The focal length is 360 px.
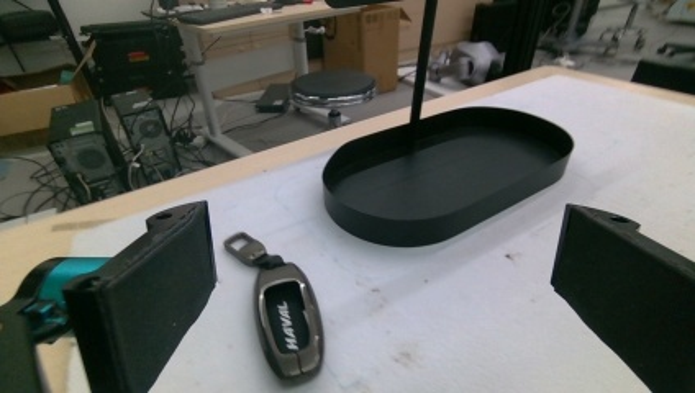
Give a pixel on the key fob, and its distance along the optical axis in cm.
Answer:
(286, 320), 23.0 cm

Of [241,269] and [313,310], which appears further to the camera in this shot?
[241,269]

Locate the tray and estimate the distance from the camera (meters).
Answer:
(449, 176), 0.383 meters

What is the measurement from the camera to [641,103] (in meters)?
0.55

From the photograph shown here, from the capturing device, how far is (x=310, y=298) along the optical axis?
0.23 meters

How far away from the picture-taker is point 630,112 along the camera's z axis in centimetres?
52.7

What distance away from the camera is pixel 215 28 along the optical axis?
1.20 metres

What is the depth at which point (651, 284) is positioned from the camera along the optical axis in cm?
6.7

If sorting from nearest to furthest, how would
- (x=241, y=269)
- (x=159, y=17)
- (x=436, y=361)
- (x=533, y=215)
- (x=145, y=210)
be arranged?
1. (x=436, y=361)
2. (x=241, y=269)
3. (x=533, y=215)
4. (x=145, y=210)
5. (x=159, y=17)

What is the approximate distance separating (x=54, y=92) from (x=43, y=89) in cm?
5.0

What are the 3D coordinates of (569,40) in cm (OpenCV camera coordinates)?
(202.0, -140.6, 317.7)

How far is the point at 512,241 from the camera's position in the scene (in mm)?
295

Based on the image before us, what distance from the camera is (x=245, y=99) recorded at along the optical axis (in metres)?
2.40

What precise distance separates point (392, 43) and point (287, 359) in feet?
7.54

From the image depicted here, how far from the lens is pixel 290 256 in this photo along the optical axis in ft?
0.95

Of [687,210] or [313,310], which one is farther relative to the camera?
[687,210]

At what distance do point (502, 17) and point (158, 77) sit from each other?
2.63 meters

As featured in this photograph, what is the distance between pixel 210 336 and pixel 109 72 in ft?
8.48

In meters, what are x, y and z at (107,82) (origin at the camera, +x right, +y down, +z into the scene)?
(-1.512, -0.717, 2.230)
